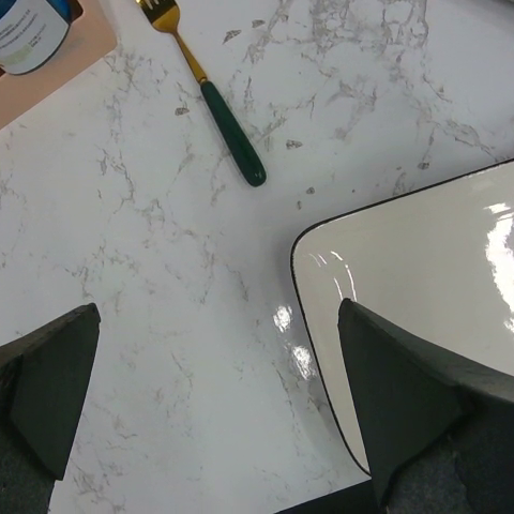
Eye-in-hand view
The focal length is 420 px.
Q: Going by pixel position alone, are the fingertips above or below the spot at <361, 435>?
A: above
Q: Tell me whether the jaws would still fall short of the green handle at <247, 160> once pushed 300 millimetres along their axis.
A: no
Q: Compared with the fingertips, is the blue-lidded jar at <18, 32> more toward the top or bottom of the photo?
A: top
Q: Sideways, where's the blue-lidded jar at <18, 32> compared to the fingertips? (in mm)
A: 121 millimetres to the left
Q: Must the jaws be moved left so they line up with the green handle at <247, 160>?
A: no
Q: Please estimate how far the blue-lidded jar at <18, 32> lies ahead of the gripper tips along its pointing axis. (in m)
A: about 0.186 metres
